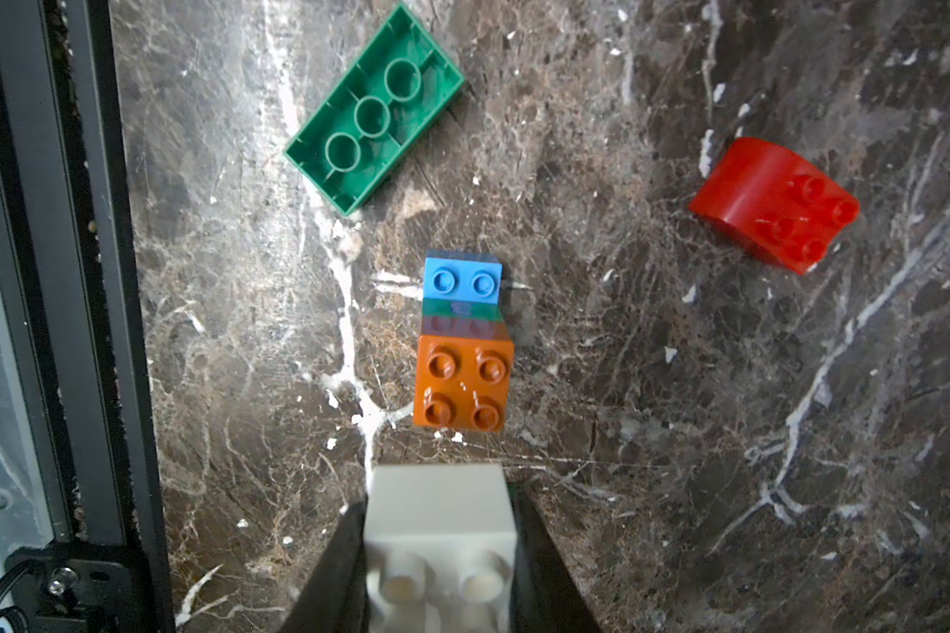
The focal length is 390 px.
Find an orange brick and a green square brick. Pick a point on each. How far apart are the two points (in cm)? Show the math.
Orange brick: pixel (462, 366), depth ≈ 12.7 cm
Green square brick: pixel (403, 80), depth ≈ 14.2 cm
Difference in the image plane ≈ 9.6 cm
Depth difference = 14.2 - 12.7 = 1.5 cm
Total distance = √(difference in the image plane² + depth difference²) = √(9.6² + 1.5²) = 9.7 cm
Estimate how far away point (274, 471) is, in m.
0.211
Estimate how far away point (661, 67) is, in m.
0.157
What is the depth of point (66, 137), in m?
0.165
